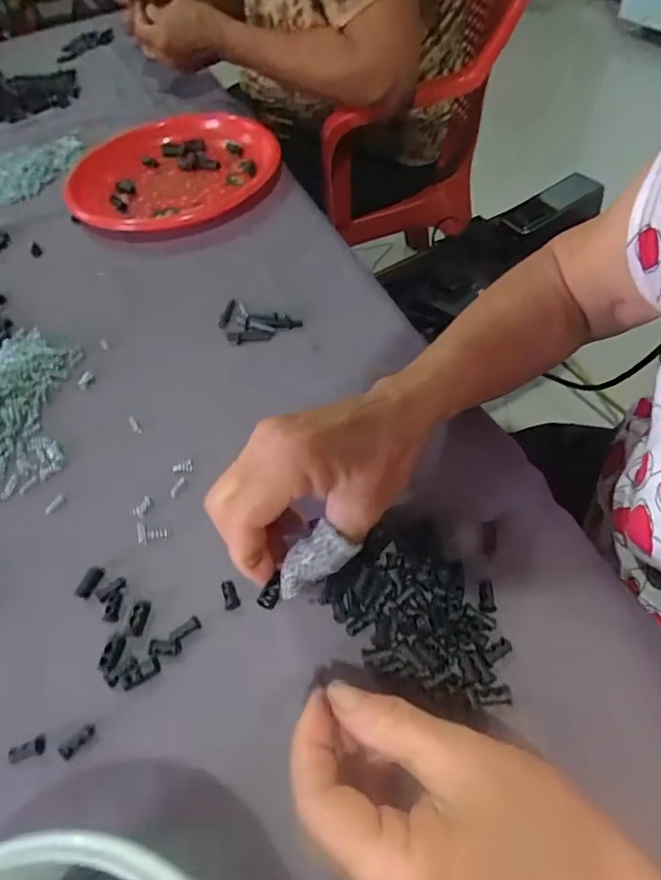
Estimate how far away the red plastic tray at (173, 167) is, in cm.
57.6
